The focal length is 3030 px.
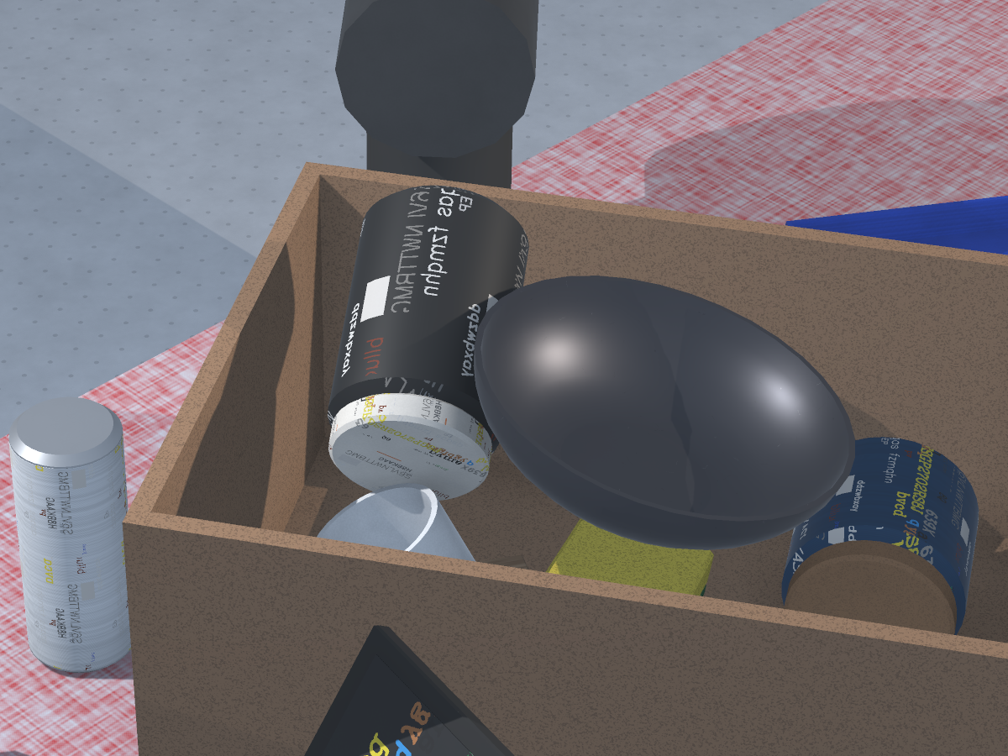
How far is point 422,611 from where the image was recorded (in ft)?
4.253

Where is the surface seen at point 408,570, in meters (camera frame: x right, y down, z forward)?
(-0.040, 0.082, 1.285)

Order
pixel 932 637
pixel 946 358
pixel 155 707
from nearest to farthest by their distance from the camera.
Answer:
pixel 932 637
pixel 155 707
pixel 946 358

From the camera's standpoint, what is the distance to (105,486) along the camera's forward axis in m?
1.416

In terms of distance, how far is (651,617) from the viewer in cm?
127.1

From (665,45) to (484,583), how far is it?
2.400 meters

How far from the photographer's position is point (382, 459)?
1.398m

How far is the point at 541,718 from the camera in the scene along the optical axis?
1317mm

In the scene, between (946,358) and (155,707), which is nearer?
(155,707)

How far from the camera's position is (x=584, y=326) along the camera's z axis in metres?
1.443

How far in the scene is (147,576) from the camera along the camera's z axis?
1319 mm

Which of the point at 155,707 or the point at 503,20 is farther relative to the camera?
the point at 503,20

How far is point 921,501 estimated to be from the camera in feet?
4.779

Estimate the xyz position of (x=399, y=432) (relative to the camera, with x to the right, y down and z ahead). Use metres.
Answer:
(-0.047, 0.025, 1.376)

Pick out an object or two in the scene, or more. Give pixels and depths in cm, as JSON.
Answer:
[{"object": "can", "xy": [71, 532], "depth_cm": 142.2}, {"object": "bowl", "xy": [659, 412], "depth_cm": 144.3}]

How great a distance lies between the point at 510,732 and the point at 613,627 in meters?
0.081

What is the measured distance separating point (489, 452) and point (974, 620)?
286mm

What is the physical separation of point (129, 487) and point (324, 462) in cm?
10.4
